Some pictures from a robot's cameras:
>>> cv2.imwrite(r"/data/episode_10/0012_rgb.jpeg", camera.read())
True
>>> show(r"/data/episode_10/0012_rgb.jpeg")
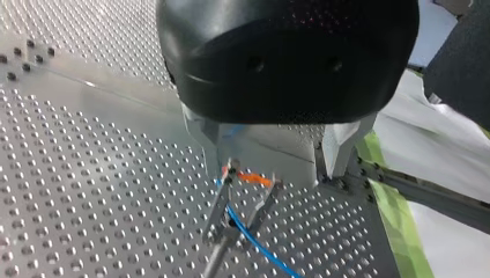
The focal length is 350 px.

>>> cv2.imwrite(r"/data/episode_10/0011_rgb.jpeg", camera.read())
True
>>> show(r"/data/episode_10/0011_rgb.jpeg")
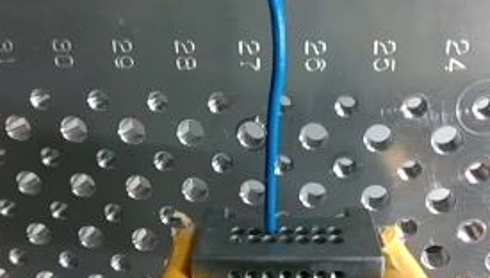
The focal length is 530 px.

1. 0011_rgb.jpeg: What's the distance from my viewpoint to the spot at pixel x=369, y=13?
Roughly 15 centimeters
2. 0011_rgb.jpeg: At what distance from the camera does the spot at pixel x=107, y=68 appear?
Roughly 17 centimeters
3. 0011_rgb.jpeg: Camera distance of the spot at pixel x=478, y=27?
Roughly 15 centimeters
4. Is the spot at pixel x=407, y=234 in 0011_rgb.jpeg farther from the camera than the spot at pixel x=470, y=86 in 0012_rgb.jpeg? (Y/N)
N
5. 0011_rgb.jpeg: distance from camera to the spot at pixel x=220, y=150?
Roughly 17 centimeters
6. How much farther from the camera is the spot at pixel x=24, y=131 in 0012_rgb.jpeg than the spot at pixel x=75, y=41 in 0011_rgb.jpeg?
21 centimeters
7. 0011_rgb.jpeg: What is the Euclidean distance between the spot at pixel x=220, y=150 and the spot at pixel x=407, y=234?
Roughly 7 centimeters
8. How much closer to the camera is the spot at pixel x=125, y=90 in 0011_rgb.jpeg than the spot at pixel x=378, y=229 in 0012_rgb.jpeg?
28 centimeters
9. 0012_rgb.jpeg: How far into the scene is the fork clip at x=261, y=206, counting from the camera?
Roughly 20 centimeters
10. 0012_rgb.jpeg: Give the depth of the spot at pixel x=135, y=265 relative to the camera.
Roughly 31 centimeters
